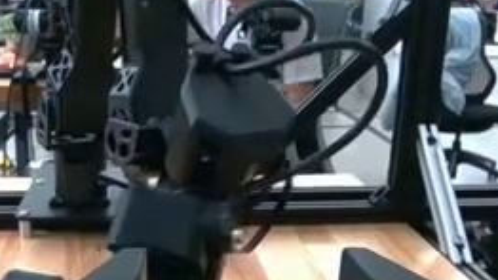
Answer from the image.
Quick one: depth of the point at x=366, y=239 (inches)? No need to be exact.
about 26 in
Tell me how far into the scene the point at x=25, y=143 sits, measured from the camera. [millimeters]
about 2545 mm
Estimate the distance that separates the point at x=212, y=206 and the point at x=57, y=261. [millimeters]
about 285 mm
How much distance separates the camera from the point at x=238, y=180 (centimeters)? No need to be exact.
about 35 cm
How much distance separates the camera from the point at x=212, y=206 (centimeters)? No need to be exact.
about 33 cm
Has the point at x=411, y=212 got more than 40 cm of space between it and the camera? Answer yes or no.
yes
